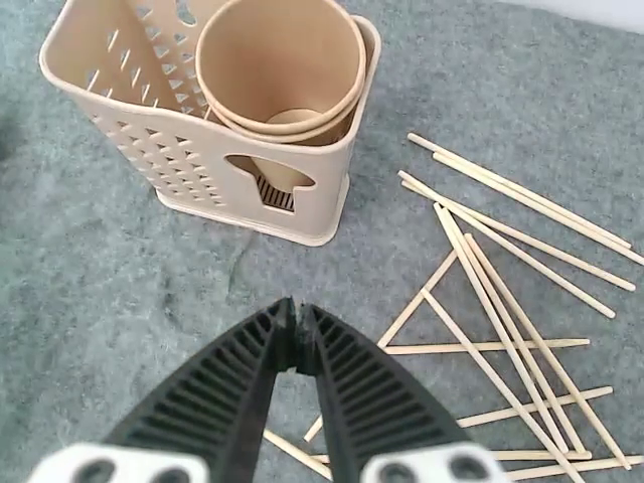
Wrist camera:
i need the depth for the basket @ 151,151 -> Around 0.26m.
